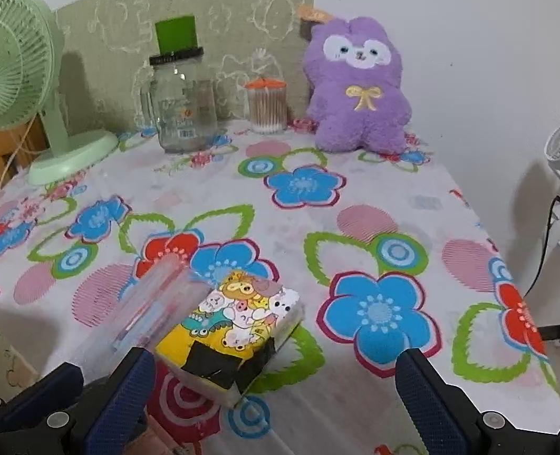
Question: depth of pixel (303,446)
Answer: 0.131 metres.

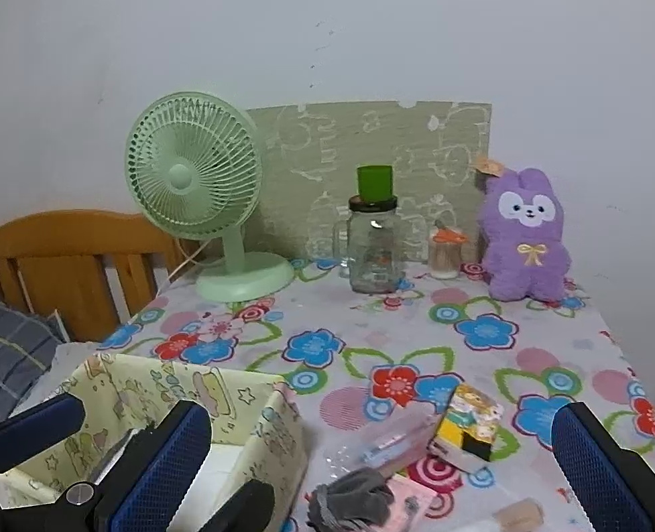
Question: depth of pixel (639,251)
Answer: 0.613 metres.

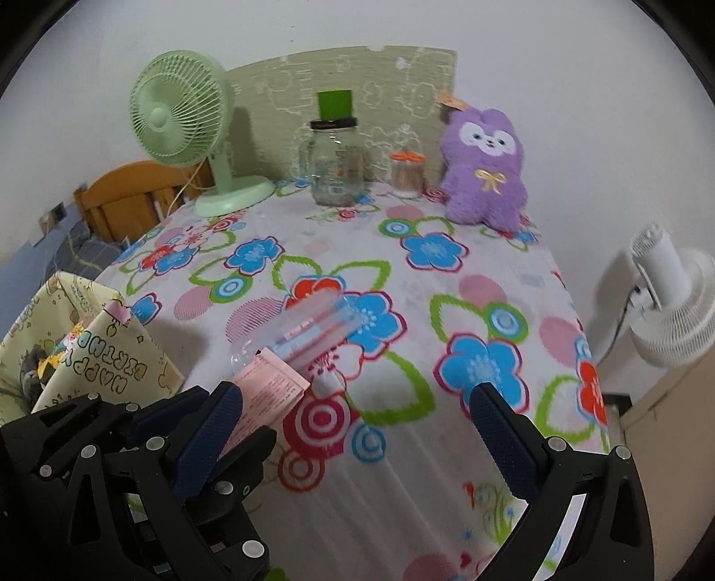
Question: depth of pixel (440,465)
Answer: 0.145 metres.

